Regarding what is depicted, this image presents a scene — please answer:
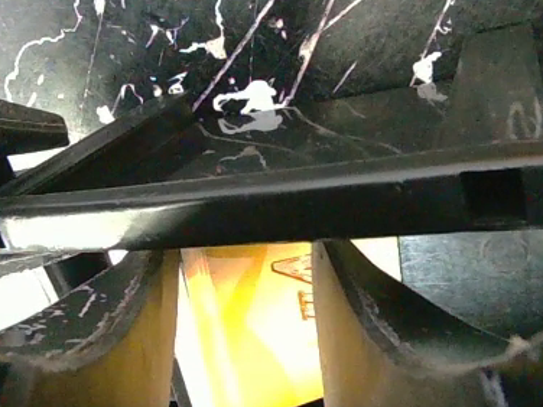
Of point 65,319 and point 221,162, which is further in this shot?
point 221,162

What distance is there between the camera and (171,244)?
0.092 metres

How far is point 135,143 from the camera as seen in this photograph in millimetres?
143

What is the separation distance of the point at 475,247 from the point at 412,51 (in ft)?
0.184

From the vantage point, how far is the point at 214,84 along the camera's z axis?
6.43 inches

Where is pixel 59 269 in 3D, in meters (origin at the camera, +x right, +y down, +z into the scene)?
(-0.060, 0.018, 0.159)

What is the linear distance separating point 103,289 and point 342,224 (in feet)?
0.144

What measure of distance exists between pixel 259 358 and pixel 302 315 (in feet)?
0.055

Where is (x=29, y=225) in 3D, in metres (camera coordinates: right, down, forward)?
(-0.044, 0.004, 0.102)

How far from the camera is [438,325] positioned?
8.1cm

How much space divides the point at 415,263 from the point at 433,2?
0.232 feet

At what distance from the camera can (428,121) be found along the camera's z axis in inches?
4.72

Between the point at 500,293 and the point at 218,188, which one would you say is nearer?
the point at 218,188

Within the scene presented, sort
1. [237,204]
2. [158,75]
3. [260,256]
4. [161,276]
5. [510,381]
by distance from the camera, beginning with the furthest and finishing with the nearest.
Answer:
[158,75] > [260,256] > [161,276] > [237,204] > [510,381]

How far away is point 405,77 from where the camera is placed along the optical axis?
0.470 feet

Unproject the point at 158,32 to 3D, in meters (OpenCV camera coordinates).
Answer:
(-0.033, -0.050, 0.162)

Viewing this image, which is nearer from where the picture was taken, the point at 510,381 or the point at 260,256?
the point at 510,381

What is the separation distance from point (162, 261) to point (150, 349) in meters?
0.023

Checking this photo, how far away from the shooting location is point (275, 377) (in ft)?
0.534

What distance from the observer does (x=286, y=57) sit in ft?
0.497

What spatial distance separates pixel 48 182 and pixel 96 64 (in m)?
0.069

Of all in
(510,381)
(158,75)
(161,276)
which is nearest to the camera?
(510,381)

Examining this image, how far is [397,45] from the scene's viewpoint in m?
0.140
